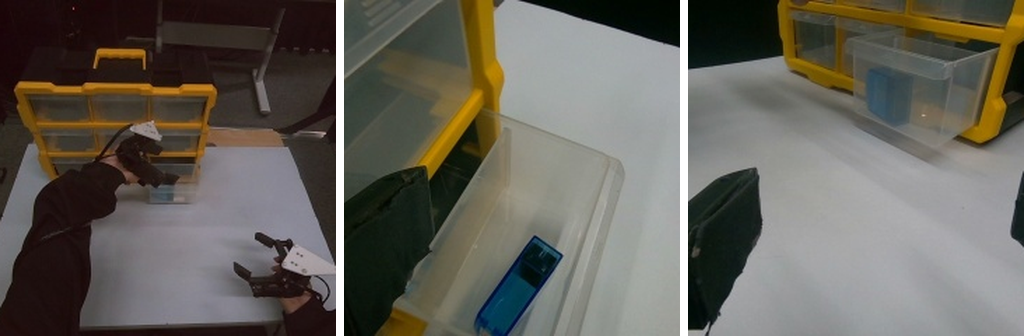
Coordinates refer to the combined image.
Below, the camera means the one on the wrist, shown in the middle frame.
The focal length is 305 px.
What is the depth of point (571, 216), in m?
0.273
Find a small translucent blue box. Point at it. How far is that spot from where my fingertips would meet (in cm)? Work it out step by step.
Where the fingertips would meet: at (578, 188), depth ~ 11.4 cm
Small translucent blue box: at (518, 287), depth ~ 16.6 cm
Forward = object depth - fingertip depth = 16.6 - 11.4 = 5.2 cm
Right of the fingertips ~ -2.8 cm
Down from the fingertips ~ 5.8 cm
Straight-line distance = sqrt(forward**2 + right**2 + down**2) = sqrt(5.2**2 + (-2.8)**2 + 5.8**2) = 8.3 cm
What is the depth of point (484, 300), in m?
0.226
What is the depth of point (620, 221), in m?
0.275
